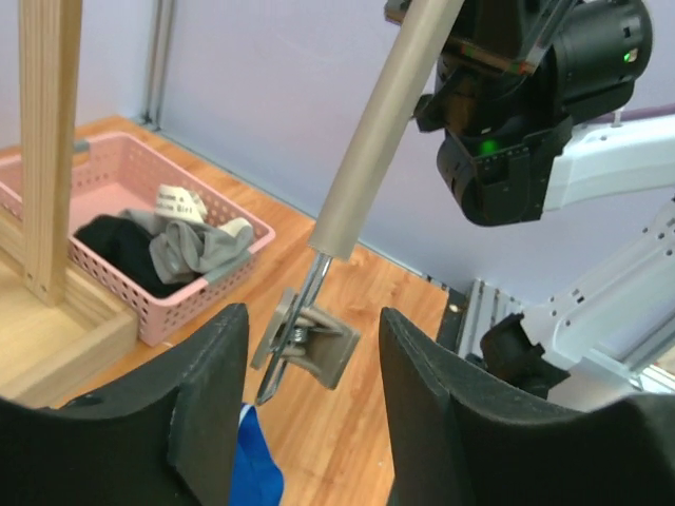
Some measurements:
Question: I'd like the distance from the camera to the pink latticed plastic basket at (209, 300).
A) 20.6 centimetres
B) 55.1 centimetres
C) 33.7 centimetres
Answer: B

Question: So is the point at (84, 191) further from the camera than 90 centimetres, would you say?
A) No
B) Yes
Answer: A

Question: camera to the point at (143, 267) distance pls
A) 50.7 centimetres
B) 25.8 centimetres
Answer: A

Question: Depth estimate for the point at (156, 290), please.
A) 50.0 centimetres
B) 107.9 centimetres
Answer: A

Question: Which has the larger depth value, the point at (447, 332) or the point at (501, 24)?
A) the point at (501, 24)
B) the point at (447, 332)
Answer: B

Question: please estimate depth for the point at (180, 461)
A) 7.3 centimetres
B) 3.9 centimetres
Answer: A

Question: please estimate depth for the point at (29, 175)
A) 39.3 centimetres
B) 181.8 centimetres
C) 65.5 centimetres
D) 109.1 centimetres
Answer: A

